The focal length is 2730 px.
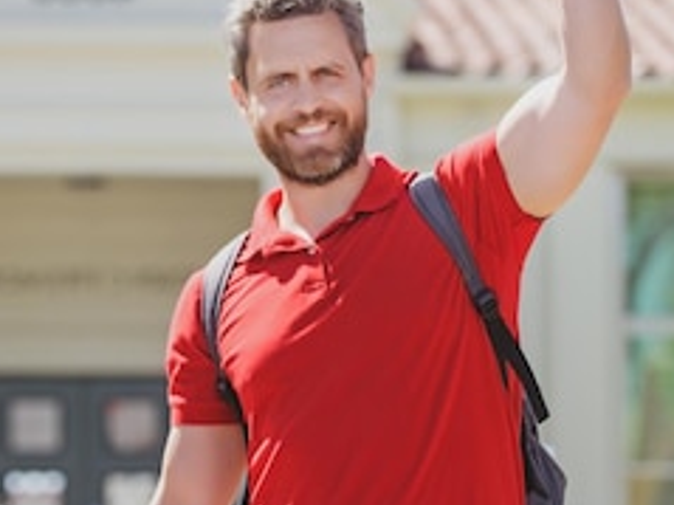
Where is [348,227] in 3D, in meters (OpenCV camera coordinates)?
(0.02, -0.04, 4.72)

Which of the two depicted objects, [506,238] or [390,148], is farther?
[390,148]

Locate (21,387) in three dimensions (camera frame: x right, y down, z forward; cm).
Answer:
(-218, 94, 1878)

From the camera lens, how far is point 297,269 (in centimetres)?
472

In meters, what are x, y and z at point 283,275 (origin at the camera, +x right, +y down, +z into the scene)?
(-0.09, 0.04, 4.75)

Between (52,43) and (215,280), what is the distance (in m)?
11.4

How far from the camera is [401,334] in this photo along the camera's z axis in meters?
4.54

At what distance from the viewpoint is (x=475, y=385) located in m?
4.55

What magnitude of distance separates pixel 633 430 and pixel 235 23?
481 inches

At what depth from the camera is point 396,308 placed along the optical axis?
457 cm

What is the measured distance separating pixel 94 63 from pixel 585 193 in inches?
120

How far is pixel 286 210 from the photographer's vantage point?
16.1 feet

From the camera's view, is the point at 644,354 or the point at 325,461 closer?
the point at 325,461

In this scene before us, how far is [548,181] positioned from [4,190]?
14.5 m

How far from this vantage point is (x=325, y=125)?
4.70m

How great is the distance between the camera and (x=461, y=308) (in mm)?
4577

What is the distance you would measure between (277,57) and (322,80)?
87 mm

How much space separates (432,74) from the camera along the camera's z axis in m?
16.3

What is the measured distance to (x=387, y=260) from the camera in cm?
461

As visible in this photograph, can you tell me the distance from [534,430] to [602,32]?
0.74 metres

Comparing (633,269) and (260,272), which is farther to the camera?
(633,269)
